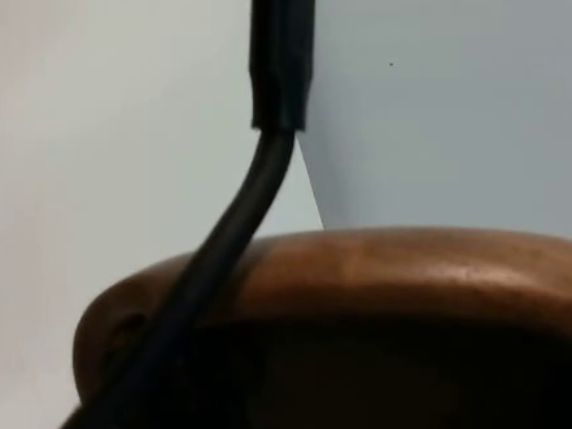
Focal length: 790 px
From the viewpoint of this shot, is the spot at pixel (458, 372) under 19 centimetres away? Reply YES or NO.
YES

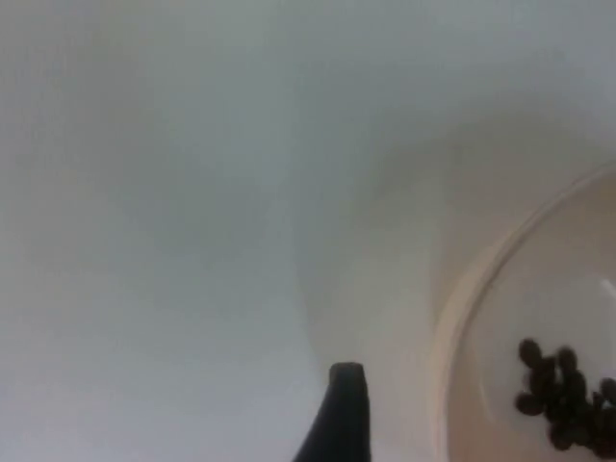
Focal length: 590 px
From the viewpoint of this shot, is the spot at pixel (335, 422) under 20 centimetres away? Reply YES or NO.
YES

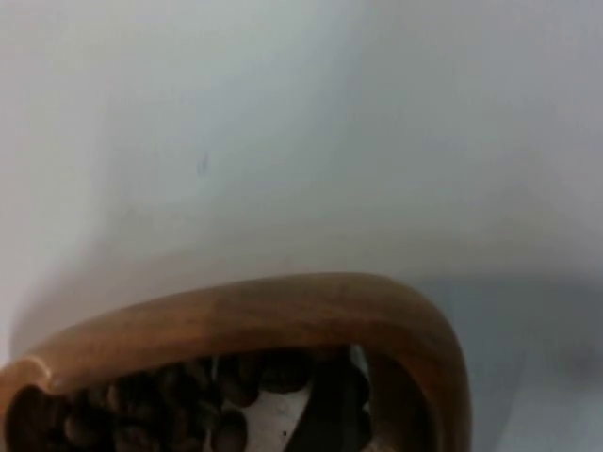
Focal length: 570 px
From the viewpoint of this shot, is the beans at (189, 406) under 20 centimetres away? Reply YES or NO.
YES

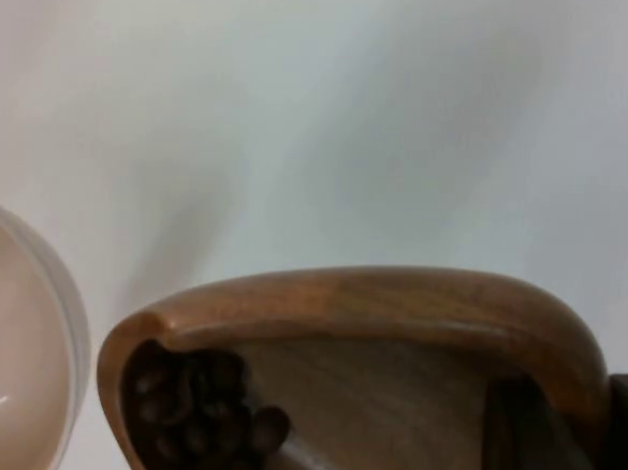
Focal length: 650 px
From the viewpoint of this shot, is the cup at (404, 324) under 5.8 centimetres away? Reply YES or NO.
NO

